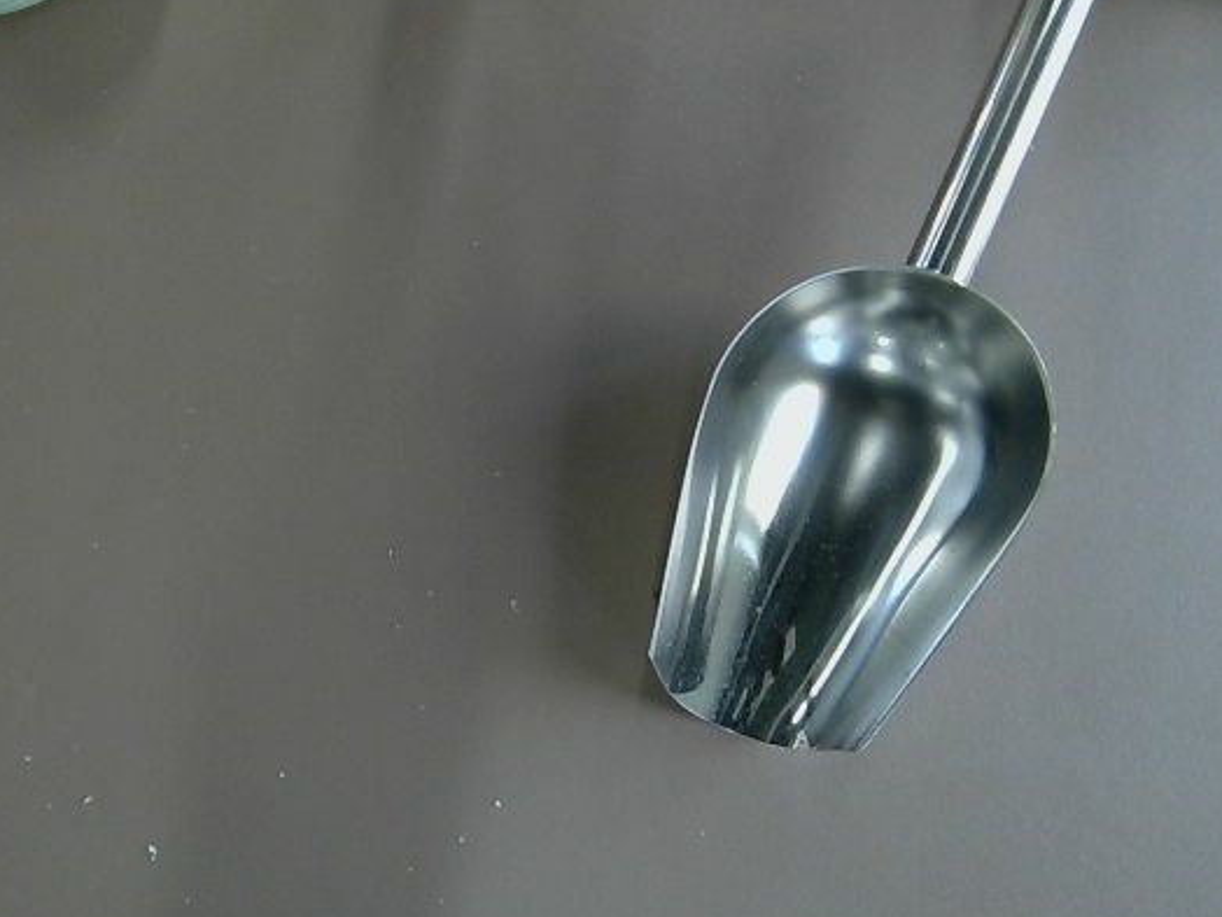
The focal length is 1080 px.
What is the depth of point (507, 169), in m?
0.358
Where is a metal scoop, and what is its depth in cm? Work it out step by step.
Location: (868, 451)
Endpoints: (805, 281), (1048, 447)
Span in pixels = sqrt((1048 - 805)^2 + (447 - 281)^2) = 294 px
True span: about 8.1 cm
Distance from the camera = focal length * true span / span in pixels = 1080 * 8.1 / 294 = 29.8 cm
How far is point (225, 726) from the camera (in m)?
0.349
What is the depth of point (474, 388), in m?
0.353
